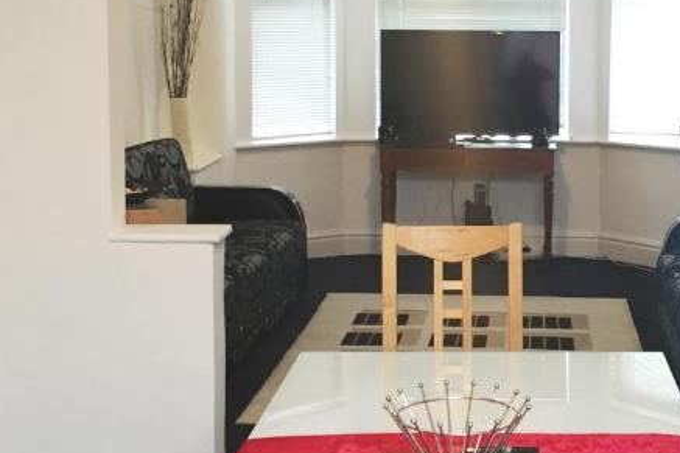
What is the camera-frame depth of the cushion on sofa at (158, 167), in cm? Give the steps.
Edges: (125, 172), (191, 172)
Physical span across the line of sight ≈ 30.0 cm
Span in pixels = 191 - 125 = 66 px
Focal length ≈ 1320 px
Depth = focal length * physical span / span in pixels = 1320 * 30.0 / 66 = 600.0 cm
